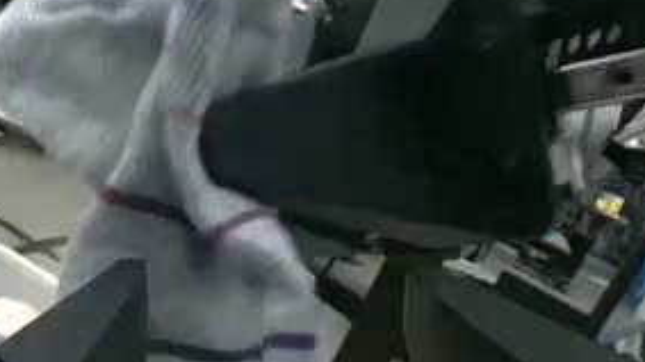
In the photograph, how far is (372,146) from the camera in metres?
0.13

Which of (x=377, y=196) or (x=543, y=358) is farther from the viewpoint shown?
(x=377, y=196)

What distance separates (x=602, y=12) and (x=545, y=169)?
0.114ft

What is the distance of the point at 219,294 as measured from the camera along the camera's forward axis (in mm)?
122

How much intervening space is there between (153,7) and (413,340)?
0.218 ft

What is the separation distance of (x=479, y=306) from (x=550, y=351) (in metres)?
0.01

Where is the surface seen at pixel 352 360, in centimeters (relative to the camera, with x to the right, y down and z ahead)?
(2.0, 13.7, 57.4)

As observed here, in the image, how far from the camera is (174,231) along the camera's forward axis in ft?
0.39

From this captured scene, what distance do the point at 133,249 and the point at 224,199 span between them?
17 millimetres

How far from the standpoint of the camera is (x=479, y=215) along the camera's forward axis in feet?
0.47

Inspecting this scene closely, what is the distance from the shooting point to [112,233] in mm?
117

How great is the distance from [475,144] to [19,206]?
3.48 metres

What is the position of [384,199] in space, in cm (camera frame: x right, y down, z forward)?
(1.0, 0.3, 13.1)

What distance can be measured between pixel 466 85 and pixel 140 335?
82 millimetres

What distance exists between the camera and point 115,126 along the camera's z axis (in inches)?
4.82

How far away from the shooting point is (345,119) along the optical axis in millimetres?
126

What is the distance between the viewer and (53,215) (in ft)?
11.14

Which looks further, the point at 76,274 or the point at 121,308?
the point at 76,274

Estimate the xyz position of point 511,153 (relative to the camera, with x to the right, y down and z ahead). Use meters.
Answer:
(0.036, -0.005, 0.151)

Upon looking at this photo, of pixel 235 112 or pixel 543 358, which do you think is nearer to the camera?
pixel 543 358

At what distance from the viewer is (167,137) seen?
113mm
